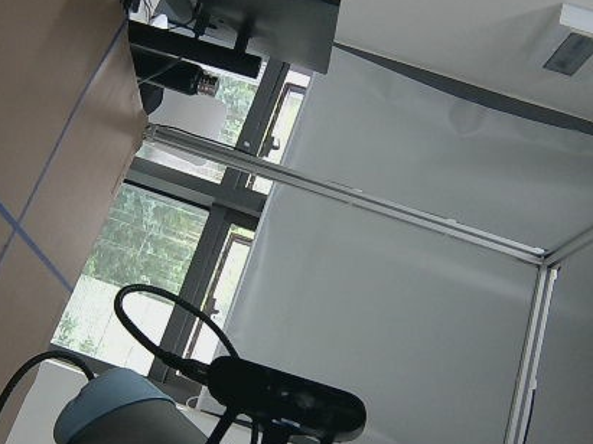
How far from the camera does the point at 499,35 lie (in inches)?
106.38

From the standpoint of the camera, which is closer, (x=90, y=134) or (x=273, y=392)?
(x=273, y=392)

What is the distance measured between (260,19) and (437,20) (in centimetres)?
178.5

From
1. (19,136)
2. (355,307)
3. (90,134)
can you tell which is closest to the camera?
(19,136)

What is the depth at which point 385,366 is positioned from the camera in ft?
8.70

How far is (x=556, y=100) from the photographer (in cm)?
298.7

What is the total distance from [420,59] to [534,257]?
1.78 metres

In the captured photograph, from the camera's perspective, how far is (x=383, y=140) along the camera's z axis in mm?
2981

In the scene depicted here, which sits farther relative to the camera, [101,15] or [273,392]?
[101,15]

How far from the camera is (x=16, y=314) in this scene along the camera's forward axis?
3.505 feet

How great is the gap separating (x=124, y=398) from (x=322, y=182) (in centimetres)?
98.9

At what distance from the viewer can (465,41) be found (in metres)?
2.79

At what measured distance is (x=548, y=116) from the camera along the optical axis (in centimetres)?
306.4

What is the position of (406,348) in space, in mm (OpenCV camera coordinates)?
(430, 498, 2680)

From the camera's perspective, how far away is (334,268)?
2751mm

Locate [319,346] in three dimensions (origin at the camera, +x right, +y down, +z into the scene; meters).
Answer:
(0.090, 0.493, 2.659)

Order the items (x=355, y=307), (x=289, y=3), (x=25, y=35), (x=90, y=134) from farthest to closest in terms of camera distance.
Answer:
(x=355, y=307) → (x=90, y=134) → (x=289, y=3) → (x=25, y=35)

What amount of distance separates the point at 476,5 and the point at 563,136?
81.1cm

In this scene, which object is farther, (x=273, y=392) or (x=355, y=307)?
(x=355, y=307)

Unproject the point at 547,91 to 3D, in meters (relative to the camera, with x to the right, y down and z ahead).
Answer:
(1.069, -0.559, 2.954)

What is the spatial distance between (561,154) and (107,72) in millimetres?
2411

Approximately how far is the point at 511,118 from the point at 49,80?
8.259 ft

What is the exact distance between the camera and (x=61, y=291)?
49.37 inches
